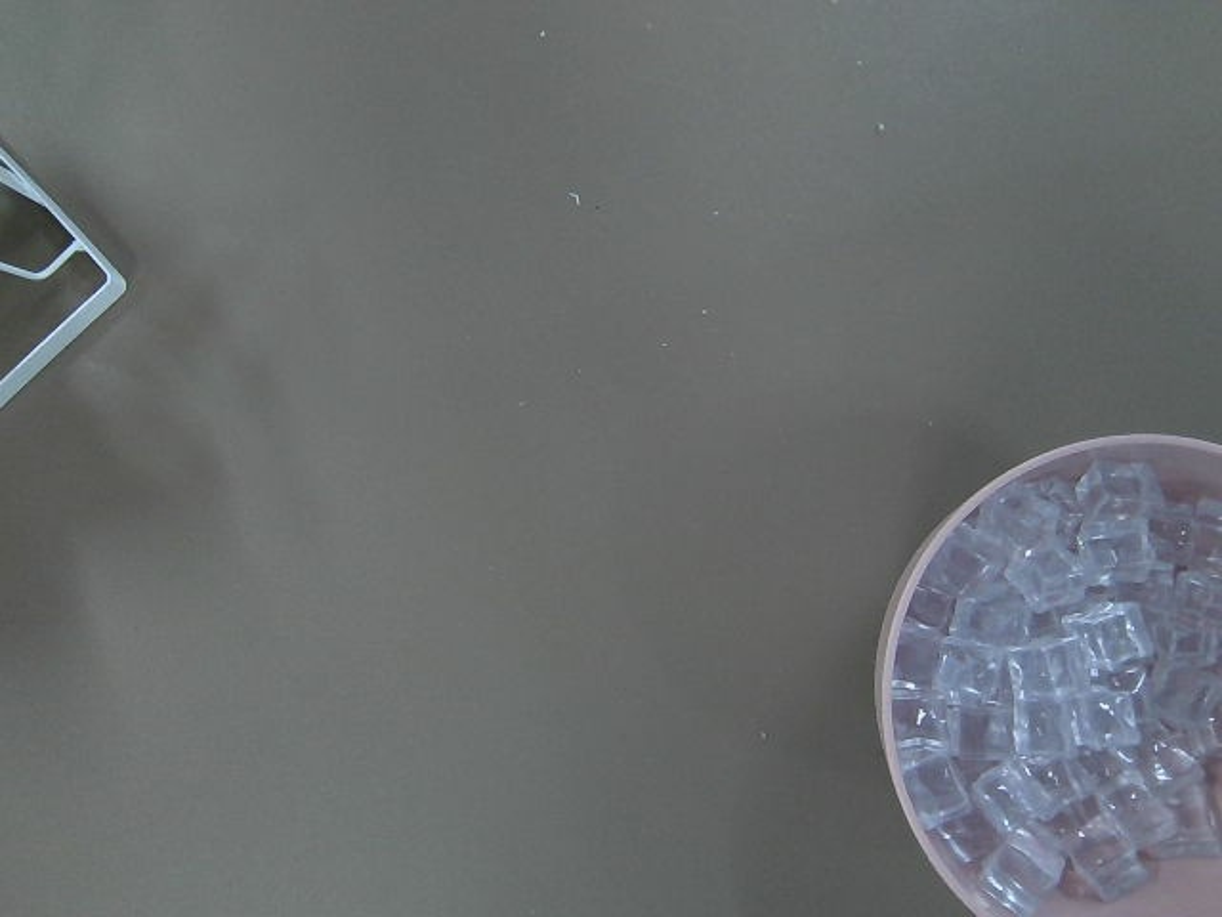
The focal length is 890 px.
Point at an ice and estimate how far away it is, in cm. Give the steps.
Pixel: (1114, 631)
Edges: (1096, 605), (1121, 667)
Size in pixels = sqrt((1121 - 1096)^2 + (667 - 605)^2) = 67 px
Physical size ≈ 2.7 cm
Distance from the camera = focal length * physical size / size in pixels = 890 * 2.7 / 67 = 35.9 cm
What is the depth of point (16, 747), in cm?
42.1
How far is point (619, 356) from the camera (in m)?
0.43
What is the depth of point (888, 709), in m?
0.32
